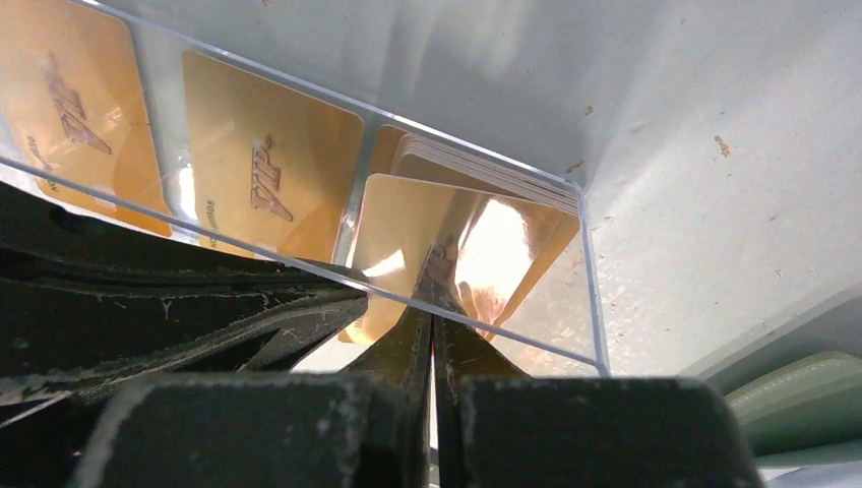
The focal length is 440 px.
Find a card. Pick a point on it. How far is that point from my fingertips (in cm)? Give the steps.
Where the fingertips would meet: at (433, 296), depth ~ 14.9 cm
Card: at (273, 139), depth ~ 13.4 cm
Ahead = object depth - fingertip depth = 13.4 - 14.9 = -1.5 cm
Right of the fingertips ~ -4.9 cm
Down from the fingertips ~ -5.0 cm
Straight-line distance = sqrt(ahead**2 + right**2 + down**2) = sqrt((-1.5)**2 + (-4.9)**2 + (-5.0)**2) = 7.2 cm
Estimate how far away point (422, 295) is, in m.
0.134
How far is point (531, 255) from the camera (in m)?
0.134
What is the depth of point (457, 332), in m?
0.101
